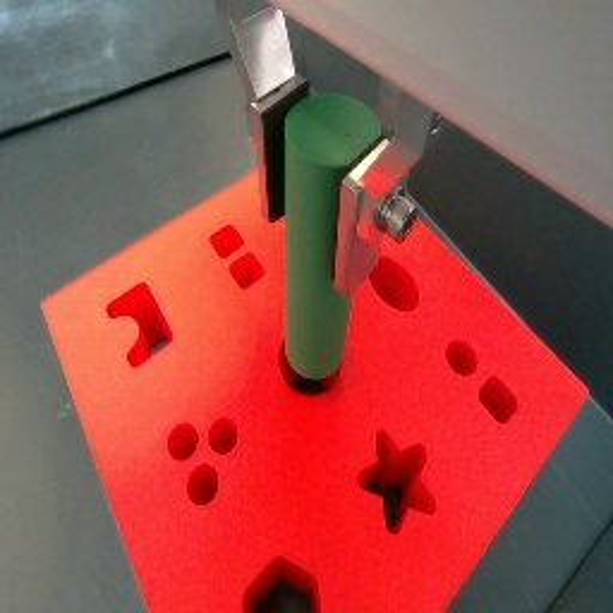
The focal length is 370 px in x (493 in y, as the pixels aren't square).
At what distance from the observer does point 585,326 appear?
25.5 cm

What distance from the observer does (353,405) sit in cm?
19.9

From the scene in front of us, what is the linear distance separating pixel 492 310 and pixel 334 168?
16.3 centimetres

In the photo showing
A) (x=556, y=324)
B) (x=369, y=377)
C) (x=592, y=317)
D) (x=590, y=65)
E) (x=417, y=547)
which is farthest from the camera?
(x=556, y=324)

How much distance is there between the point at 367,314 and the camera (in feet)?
0.744

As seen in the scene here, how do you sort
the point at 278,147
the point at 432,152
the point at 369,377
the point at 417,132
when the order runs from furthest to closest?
1. the point at 432,152
2. the point at 369,377
3. the point at 278,147
4. the point at 417,132

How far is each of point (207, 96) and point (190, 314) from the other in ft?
0.876

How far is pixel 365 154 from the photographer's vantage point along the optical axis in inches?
4.70

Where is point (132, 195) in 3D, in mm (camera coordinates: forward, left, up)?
(342, 153, 77)

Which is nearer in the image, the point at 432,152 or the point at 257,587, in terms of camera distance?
the point at 257,587

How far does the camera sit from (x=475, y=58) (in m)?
0.064

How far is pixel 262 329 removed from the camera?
220 millimetres

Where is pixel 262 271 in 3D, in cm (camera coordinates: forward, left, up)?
(24.4, 2.4, 1.7)

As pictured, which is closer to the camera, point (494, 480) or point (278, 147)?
point (278, 147)

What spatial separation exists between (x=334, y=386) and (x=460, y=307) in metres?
0.092

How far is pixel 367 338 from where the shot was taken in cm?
21.9

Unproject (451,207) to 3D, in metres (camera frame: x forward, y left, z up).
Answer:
(0.319, -0.130, 0.064)

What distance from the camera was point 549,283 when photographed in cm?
26.8

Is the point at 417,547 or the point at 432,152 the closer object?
the point at 417,547

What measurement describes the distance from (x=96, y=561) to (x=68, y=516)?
0.094 feet

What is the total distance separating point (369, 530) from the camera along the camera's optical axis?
0.562 ft

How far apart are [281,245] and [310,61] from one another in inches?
9.94
